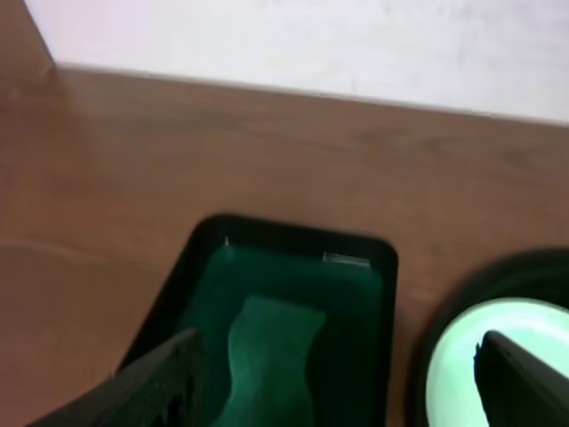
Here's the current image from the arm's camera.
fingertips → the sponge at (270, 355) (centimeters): 22
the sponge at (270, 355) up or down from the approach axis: down
